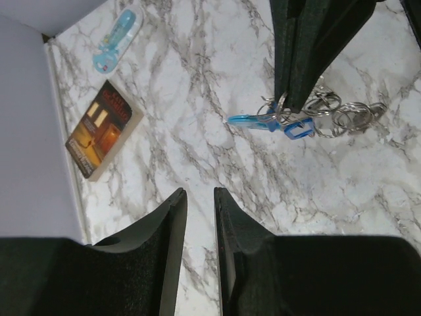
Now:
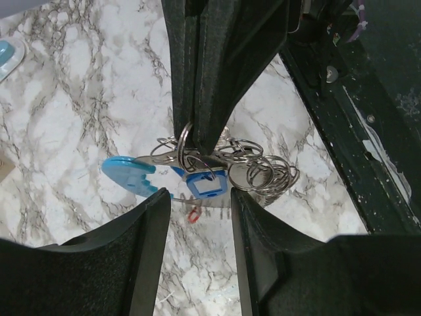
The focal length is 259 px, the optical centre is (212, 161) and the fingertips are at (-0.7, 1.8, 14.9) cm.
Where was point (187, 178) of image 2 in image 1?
[283, 128]
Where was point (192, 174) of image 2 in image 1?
[286, 125]
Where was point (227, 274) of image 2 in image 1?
[313, 211]
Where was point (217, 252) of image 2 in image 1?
[304, 192]
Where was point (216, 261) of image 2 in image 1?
[302, 199]
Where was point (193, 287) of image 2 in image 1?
[281, 218]
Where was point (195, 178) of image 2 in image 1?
[290, 127]
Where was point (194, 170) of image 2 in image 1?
[287, 123]
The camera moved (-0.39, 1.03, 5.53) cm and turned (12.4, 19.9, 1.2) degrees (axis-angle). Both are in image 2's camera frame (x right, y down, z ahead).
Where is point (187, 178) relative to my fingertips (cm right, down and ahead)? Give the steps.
In image 1: (283, 128)
Lens distortion: small
Corrected for the turn = (283, 128) rotated by (-12.4, -19.9, -1.2) degrees = (191, 185)
Shift in y = 185 − 178 = 7 px, too small to triangulate
Depth ≈ 14.1 cm
Right of the camera = (x − centre x) × depth ÷ focal length = (187 − 212) × 14.1 ÷ 259 = -1.4 cm
Down from the camera = (y − centre y) × depth ÷ focal length = (178 − 161) × 14.1 ÷ 259 = 0.9 cm
Offset = (right, down, depth) − fingertips = (-1.4, 0.9, 14.1) − (-0.7, 1.8, 14.9) = (-0.7, -0.9, -0.8) cm
Between the fingers? maybe
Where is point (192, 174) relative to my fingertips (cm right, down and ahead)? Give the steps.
In image 1: (286, 125)
Lens distortion: small
Corrected for the turn = (286, 125) rotated by (-12.4, -19.9, -1.2) degrees = (193, 182)
Shift in y = 182 − 174 = 8 px, too small to triangulate
Depth ≈ 13.7 cm
Right of the camera = (x − centre x) × depth ÷ focal length = (192 − 212) × 13.7 ÷ 259 = -1.1 cm
Down from the camera = (y − centre y) × depth ÷ focal length = (174 − 161) × 13.7 ÷ 259 = 0.7 cm
Offset = (right, down, depth) − fingertips = (-1.1, 0.7, 13.7) − (-0.7, 1.8, 14.9) = (-0.4, -1.1, -1.2) cm
Between the fingers? maybe
